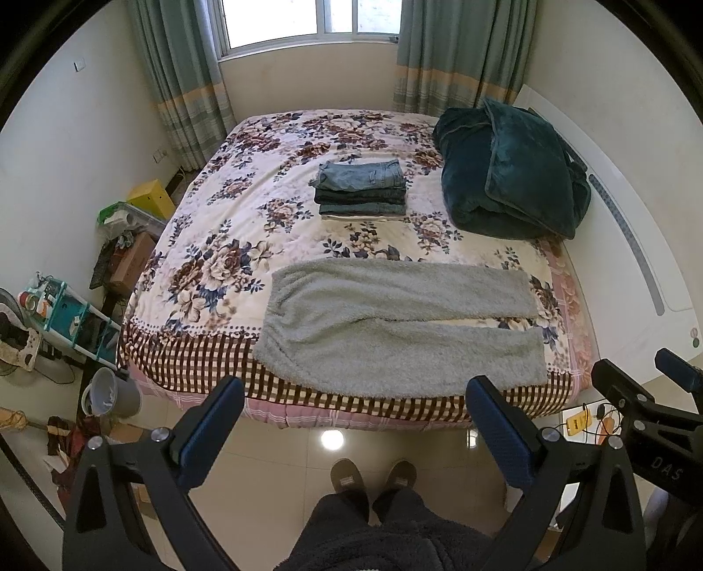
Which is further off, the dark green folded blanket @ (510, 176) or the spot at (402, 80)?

spot at (402, 80)

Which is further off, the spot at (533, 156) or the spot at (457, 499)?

spot at (457, 499)

